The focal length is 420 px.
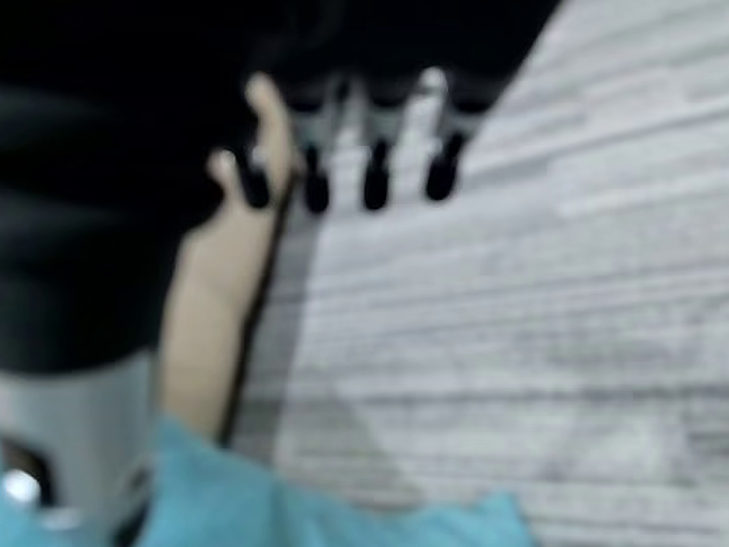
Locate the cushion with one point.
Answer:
(348, 524)

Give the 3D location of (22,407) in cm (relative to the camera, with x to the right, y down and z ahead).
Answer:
(-5.1, 2.0, 6.3)

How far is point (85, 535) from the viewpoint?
0.080 metres

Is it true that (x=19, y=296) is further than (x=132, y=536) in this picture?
No

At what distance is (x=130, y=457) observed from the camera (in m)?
0.076

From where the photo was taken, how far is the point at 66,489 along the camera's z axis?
71mm

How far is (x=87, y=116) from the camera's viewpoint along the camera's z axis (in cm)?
4.9

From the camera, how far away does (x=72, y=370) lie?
6.1 centimetres

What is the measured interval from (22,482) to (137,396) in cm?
2.4

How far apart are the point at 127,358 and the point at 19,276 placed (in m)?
0.019

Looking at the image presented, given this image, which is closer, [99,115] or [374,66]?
[99,115]

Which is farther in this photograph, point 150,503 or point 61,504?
point 150,503

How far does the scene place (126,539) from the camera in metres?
0.094

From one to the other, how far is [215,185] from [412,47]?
0.152 ft

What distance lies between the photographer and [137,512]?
93 millimetres

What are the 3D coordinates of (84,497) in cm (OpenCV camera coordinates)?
(-4.9, 3.9, 7.3)

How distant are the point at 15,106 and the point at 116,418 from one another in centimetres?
4.8

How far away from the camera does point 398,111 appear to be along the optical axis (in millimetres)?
116
